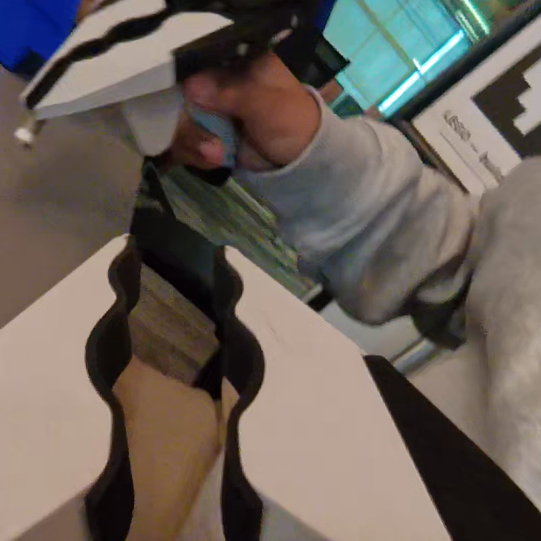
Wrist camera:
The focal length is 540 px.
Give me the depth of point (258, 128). Depth: 326mm.
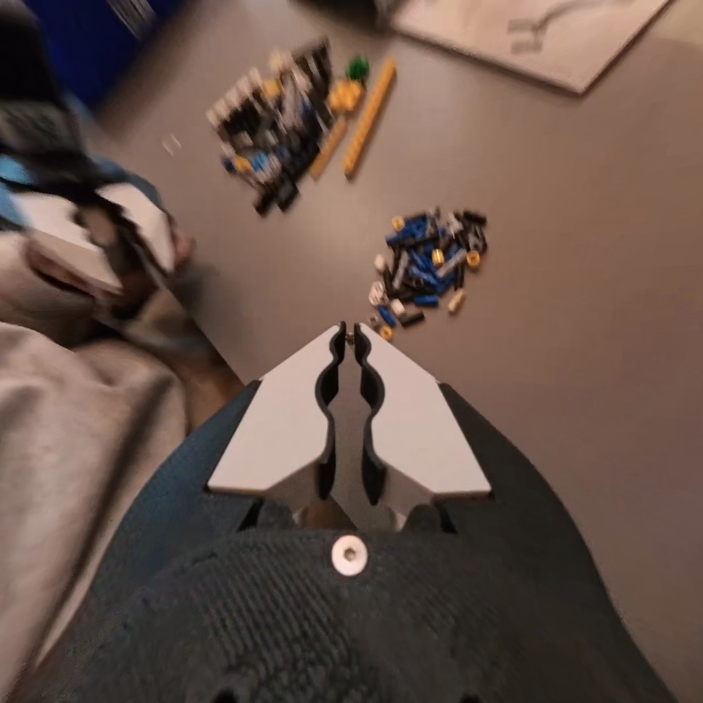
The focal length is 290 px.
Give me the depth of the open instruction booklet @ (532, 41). Depth: 209mm.
